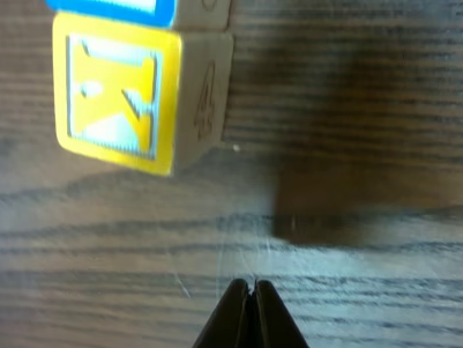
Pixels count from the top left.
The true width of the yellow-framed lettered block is 0.040 m.
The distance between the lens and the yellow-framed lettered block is 0.075 m.
